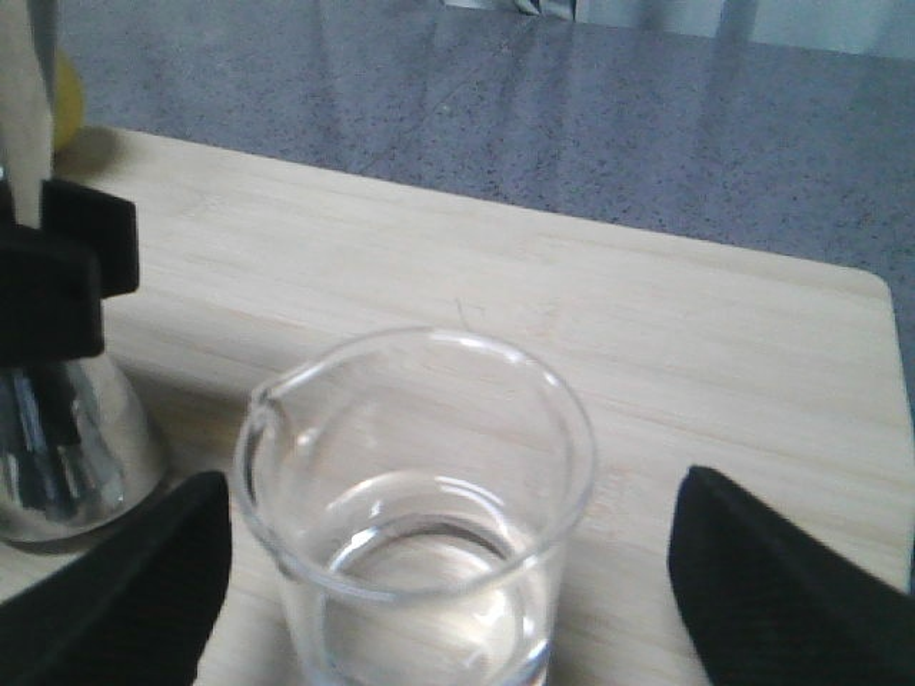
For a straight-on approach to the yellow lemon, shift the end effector fifteen centimetres to the left and six centimetres up.
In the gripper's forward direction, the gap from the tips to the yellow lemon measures nineteen centimetres.
